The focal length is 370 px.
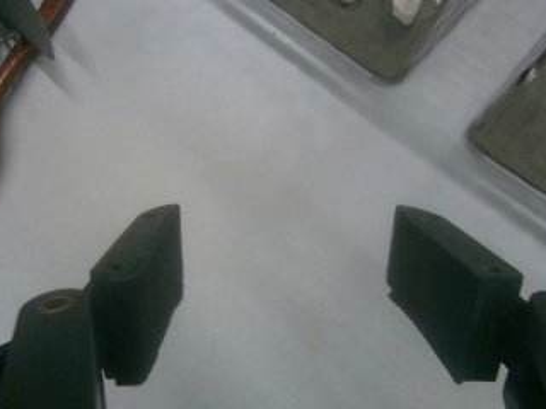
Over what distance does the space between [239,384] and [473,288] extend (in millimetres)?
123

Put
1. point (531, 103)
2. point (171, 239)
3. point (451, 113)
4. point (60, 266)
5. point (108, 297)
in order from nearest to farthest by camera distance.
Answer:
point (108, 297) < point (171, 239) < point (531, 103) < point (60, 266) < point (451, 113)

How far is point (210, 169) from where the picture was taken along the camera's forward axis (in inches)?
7.53

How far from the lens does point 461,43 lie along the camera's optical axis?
21.3 centimetres

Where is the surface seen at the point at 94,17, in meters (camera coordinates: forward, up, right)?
(0.219, 0.114, -0.109)

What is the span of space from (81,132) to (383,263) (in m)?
0.17

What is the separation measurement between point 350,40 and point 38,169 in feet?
0.59

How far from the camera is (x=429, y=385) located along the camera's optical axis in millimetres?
163

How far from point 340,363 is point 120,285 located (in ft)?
0.42

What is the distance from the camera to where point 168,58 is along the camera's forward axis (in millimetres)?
211

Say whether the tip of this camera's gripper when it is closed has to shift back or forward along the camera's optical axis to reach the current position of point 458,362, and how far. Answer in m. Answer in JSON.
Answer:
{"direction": "back", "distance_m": 0.037}

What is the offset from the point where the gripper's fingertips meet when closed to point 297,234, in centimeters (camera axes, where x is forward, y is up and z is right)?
(6.9, -0.8, 0.9)

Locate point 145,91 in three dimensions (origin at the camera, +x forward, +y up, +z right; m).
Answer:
(0.204, 0.064, -0.072)

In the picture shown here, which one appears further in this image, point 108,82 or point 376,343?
point 108,82

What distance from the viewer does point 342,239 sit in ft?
0.59

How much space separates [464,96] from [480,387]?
0.14 m

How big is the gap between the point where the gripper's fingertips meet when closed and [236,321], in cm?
7.7

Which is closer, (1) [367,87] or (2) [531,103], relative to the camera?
(2) [531,103]

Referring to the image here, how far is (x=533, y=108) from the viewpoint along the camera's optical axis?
155 millimetres

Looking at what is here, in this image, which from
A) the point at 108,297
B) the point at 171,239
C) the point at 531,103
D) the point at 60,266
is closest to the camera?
the point at 108,297

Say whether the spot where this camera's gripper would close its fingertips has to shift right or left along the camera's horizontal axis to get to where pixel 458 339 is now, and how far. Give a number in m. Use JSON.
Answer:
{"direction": "right", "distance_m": 0.034}

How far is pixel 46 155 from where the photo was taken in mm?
193

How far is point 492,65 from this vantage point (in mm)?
209

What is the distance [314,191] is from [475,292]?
121 millimetres

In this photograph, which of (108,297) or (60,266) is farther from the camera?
(60,266)

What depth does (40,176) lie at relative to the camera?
0.19 meters

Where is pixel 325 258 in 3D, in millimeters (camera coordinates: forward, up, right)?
(179, -26, 24)
